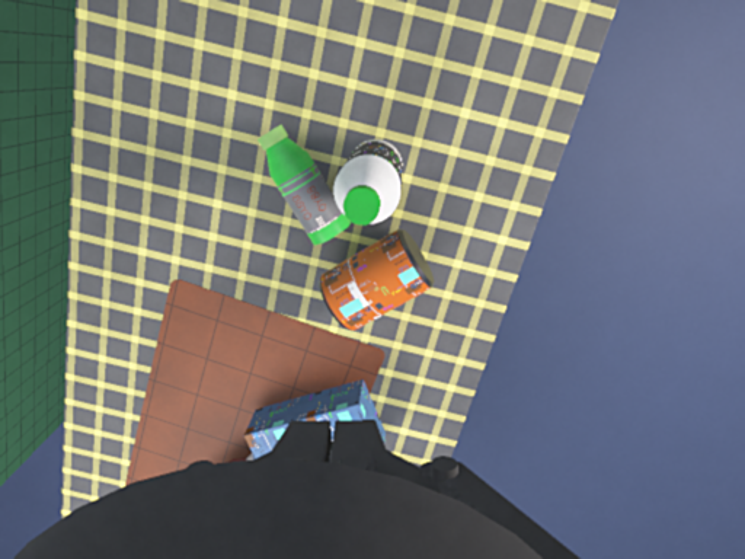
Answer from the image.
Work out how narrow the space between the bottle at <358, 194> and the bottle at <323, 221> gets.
0.9 inches
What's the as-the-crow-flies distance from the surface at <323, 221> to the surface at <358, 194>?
6.1 inches
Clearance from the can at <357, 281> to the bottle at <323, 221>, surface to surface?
1.2 inches
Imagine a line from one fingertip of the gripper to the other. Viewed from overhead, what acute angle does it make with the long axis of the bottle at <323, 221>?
61°
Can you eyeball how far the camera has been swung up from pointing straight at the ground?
22°
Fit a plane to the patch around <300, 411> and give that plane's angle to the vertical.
0°
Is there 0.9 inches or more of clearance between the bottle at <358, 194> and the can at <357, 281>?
Yes
